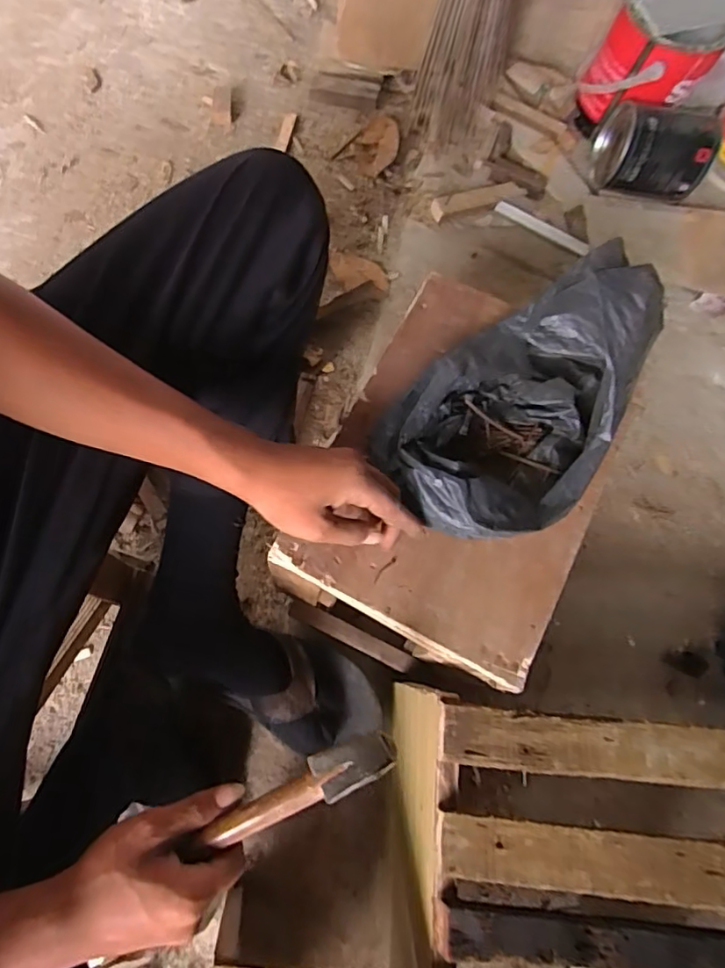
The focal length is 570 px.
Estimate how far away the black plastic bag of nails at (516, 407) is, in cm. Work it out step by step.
Edges: (404, 506), (664, 306)
Actual span ≈ 25.0 cm
Span in the image = √((664 - 404)² + (506 - 306)²) = 328 px
Distance = focal length · actual span / span in the image = 570 · 25.0 / 328 = 43.4 cm
